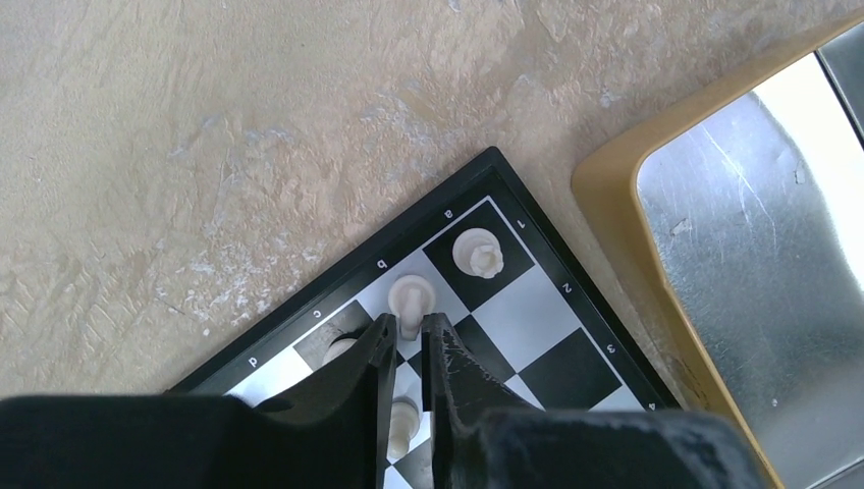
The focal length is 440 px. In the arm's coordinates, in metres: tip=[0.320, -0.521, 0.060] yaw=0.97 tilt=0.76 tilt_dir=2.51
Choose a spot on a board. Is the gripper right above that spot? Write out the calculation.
Board: at (541, 330)
Where the gripper would land: (416, 311)
Offset right in the picture ~ 0.049 m
Offset up in the picture ~ -0.010 m
Picture right, in the arm's axes = (cos(yaw), sin(yaw)) = (cos(0.97), sin(0.97)) = (0.565, 0.825)
Picture up, in the arm's axes = (-sin(yaw), cos(yaw)) = (-0.825, 0.565)
Move = offset right * picture right + offset up * picture up = 0.049 * (0.565, 0.825) + (-0.010) * (-0.825, 0.565) = (0.036, 0.035) m
Goal = tip + move = (0.320, -0.521) + (0.036, 0.035) = (0.356, -0.486) m
Distance to move = sqrt(0.036**2 + 0.035**2) = 0.050 m
Lined up (within 0.02 m)? 0.050 >= 0.02, so no
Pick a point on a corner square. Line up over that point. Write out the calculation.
Corner square: at (475, 289)
Where the gripper would land: (416, 311)
Offset right in the picture ~ 0.023 m
Offset up in the picture ~ 0.007 m
Picture right, in the arm's axes = (cos(yaw), sin(yaw)) = (cos(0.97), sin(0.97)) = (0.565, 0.825)
Picture up, in the arm's axes = (-sin(yaw), cos(yaw)) = (-0.825, 0.565)
Move = offset right * picture right + offset up * picture up = 0.023 * (0.565, 0.825) + 0.007 * (-0.825, 0.565) = (0.007, 0.023) m
Goal = tip + move = (0.320, -0.521) + (0.007, 0.023) = (0.327, -0.498) m
Distance to move = sqrt(0.007**2 + 0.023**2) = 0.024 m
Already lined up (within 0.02 m)? 0.024 >= 0.02, so no
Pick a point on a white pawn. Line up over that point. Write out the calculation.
White pawn: at (478, 257)
Where the gripper would land: (416, 311)
Offset right in the picture ~ 0.022 m
Offset up in the picture ~ 0.021 m
Picture right, in the arm's axes = (cos(yaw), sin(yaw)) = (cos(0.97), sin(0.97)) = (0.565, 0.825)
Picture up, in the arm's axes = (-sin(yaw), cos(yaw)) = (-0.825, 0.565)
Move = offset right * picture right + offset up * picture up = 0.022 * (0.565, 0.825) + 0.021 * (-0.825, 0.565) = (-0.005, 0.030) m
Goal = tip + move = (0.320, -0.521) + (-0.005, 0.030) = (0.315, -0.491) m
Distance to move = sqrt((-0.005)**2 + 0.030**2) = 0.030 m
Already lined up (within 0.02 m)? 0.030 >= 0.02, so no
